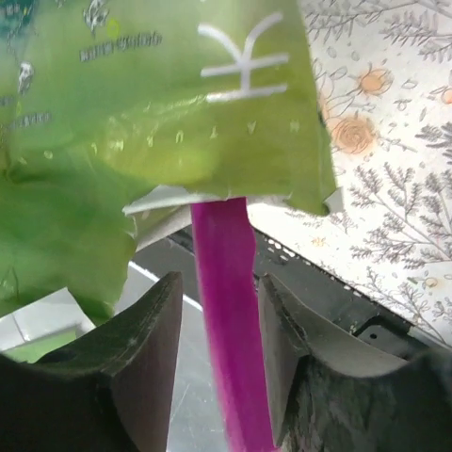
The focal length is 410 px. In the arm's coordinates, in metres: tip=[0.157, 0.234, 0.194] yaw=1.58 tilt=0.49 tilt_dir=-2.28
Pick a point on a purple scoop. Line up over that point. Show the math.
Purple scoop: at (226, 273)
Where the gripper would land: (318, 127)
Offset right in the image ≈ 0.005 m (measured in the arm's xy plane; from this camera angle, the point appears left of the landing spot)
Offset up in the image ≈ 0.009 m (measured in the arm's xy plane; from this camera angle, the point appears below the landing spot)
Image right, in the arm's axes = (cos(yaw), sin(yaw)) = (cos(1.58), sin(1.58)) = (-0.009, 1.000)
Image up, in the arm's axes = (-sin(yaw), cos(yaw)) = (-1.000, -0.009)
Move = offset right × image right + offset up × image up = 0.005 × (-0.009, 1.000) + 0.009 × (-1.000, -0.009) = (-0.009, 0.005) m
Target = tip + move = (0.157, 0.234) + (-0.009, 0.005) = (0.148, 0.239) m
Length of the move = √((-0.009)² + 0.005²) = 0.010 m
Lined up before the move (within 0.02 m)? 0.010 < 0.02, so yes
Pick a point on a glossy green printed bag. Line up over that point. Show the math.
Glossy green printed bag: at (121, 94)
Where the gripper would land: (318, 127)
Offset right in the image ≈ -0.048 m
Offset up in the image ≈ 0.057 m
Image right, in the arm's axes = (cos(yaw), sin(yaw)) = (cos(1.58), sin(1.58)) = (-0.009, 1.000)
Image up, in the arm's axes = (-sin(yaw), cos(yaw)) = (-1.000, -0.009)
Move = offset right × image right + offset up × image up = -0.048 × (-0.009, 1.000) + 0.057 × (-1.000, -0.009) = (-0.057, -0.049) m
Target = tip + move = (0.157, 0.234) + (-0.057, -0.049) = (0.100, 0.185) m
Length of the move = √((-0.057)² + (-0.049)²) = 0.075 m
Lined up before the move (within 0.02 m)? 0.075 ≥ 0.02, so no
